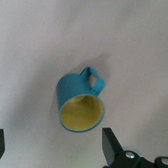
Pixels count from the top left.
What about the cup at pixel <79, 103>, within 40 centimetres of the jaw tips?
yep
